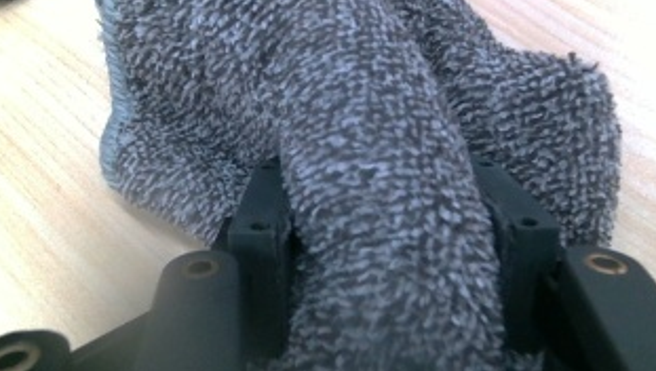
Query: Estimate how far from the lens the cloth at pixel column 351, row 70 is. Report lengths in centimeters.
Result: 8.3
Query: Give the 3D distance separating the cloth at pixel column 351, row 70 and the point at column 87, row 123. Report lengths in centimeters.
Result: 7.9
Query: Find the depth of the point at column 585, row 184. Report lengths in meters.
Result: 0.093
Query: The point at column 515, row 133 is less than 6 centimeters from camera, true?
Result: nope
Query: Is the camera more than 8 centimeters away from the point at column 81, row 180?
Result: yep
